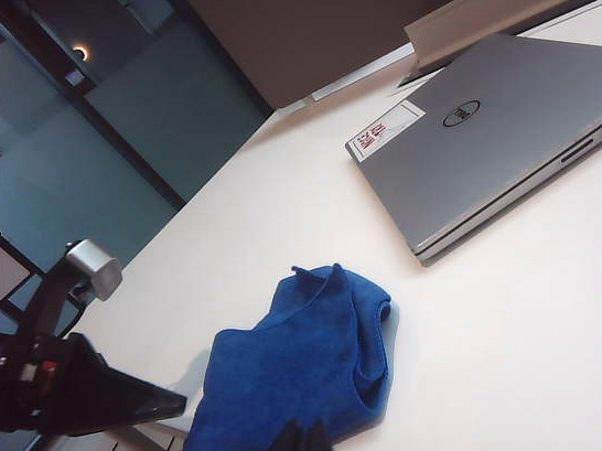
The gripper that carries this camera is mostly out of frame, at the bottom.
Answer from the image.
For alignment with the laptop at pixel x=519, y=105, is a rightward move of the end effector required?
yep

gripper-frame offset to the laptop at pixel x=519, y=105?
5.6 in right; 1.6 in down; 14.6 in forward

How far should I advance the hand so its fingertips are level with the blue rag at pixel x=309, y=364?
approximately 7.6 in

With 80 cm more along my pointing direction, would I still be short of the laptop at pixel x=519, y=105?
nope

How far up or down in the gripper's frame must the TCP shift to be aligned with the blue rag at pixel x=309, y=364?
6.7 in down

